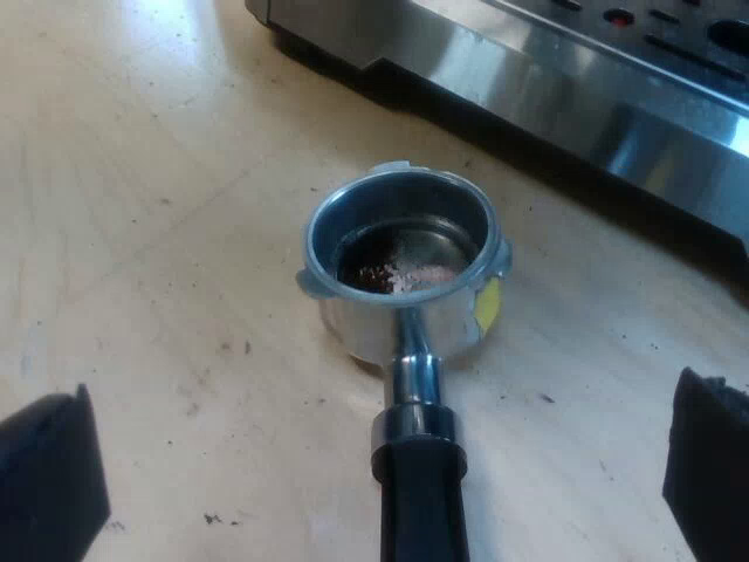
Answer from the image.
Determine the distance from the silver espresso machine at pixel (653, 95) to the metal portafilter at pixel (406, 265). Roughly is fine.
4 inches
